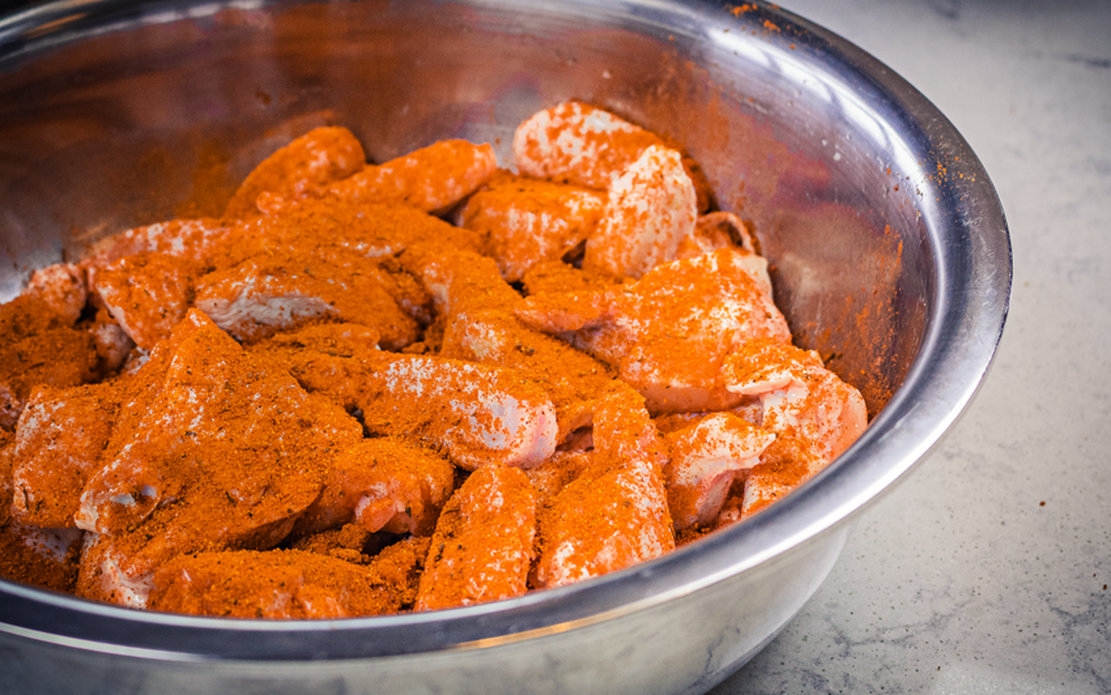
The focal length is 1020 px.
### How far does the chicken wing piece at 208,453 lie from the point of view of this shot in centimetres? Digits only.
34.0

